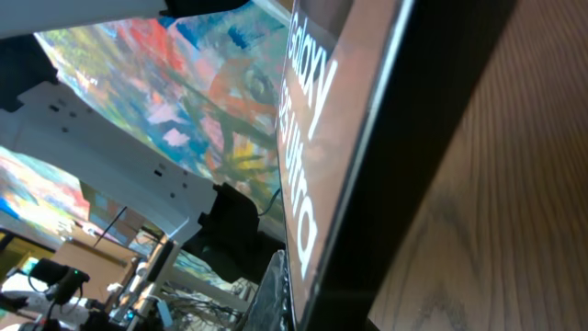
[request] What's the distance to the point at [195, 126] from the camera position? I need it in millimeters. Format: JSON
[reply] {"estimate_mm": 1185}
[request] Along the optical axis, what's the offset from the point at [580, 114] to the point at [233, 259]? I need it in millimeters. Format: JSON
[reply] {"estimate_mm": 111}
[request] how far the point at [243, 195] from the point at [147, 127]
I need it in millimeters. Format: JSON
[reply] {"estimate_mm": 1106}
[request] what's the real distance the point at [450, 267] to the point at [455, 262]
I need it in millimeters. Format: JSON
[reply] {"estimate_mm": 5}
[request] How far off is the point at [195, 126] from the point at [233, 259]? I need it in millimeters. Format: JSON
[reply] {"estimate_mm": 946}
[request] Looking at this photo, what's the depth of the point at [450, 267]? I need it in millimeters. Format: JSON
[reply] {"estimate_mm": 240}
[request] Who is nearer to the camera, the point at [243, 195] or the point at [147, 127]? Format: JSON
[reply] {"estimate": "point at [243, 195]"}
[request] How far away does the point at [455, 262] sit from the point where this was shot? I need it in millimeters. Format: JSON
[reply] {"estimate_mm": 239}
